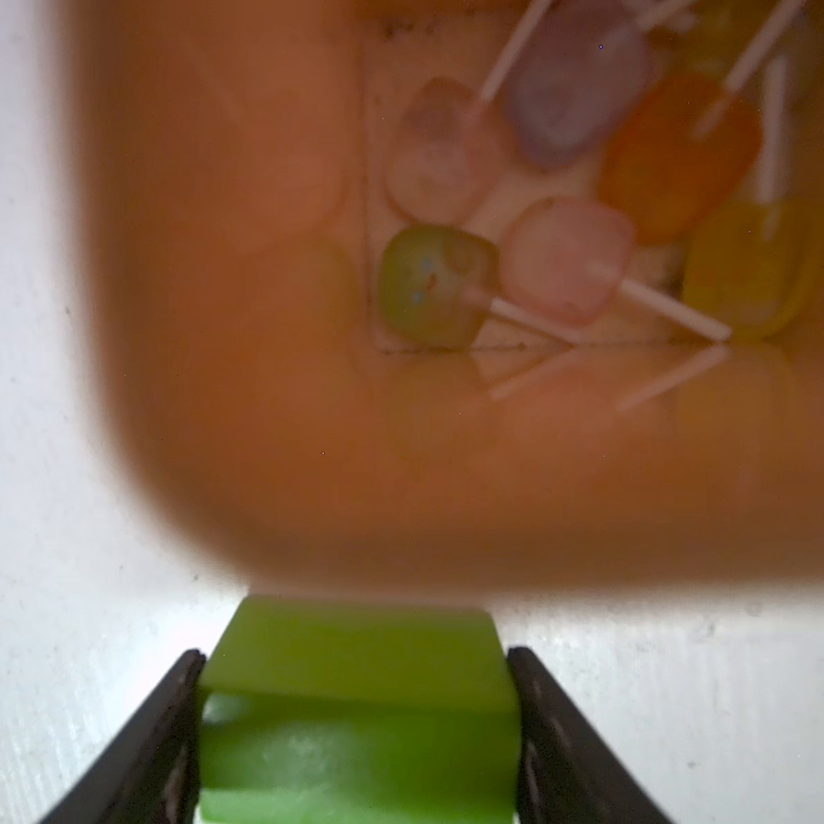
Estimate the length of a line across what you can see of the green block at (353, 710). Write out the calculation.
Actual size: about 5.3 cm
Edge pixels: (202, 710), (518, 710)
Apparent size = 518 - 202 = 316 px
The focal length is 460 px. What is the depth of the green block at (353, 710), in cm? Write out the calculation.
Depth = focal length * actual size / apparent size = 460 * 5.3 / 316 = 7.7 cm
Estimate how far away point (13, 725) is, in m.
0.126
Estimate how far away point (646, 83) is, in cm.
7.9
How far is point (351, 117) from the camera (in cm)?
9.6
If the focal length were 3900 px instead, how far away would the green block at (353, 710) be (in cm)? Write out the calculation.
Depth = focal length * actual size / apparent size = 3900 * 5.3 / 316 = 65.4 cm
